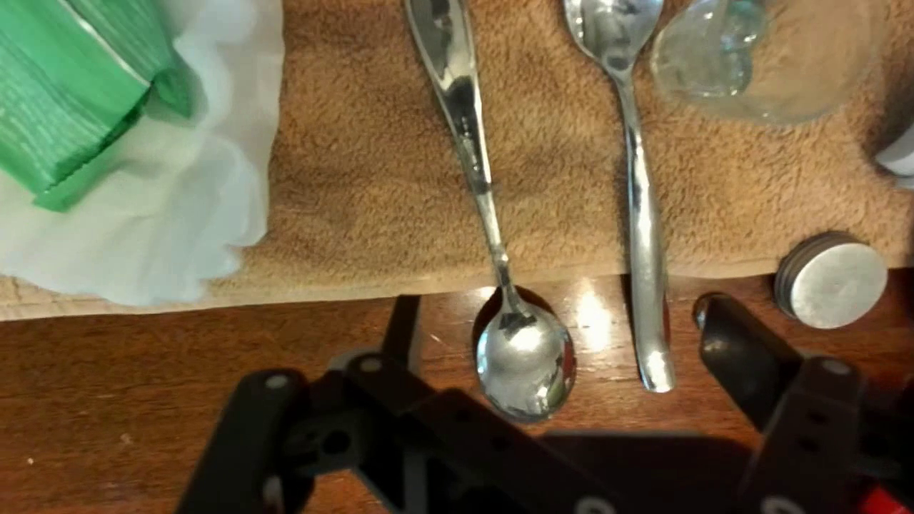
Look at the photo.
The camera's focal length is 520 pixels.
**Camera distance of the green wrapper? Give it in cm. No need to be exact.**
Approximately 17 cm

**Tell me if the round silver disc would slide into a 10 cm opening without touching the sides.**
Yes

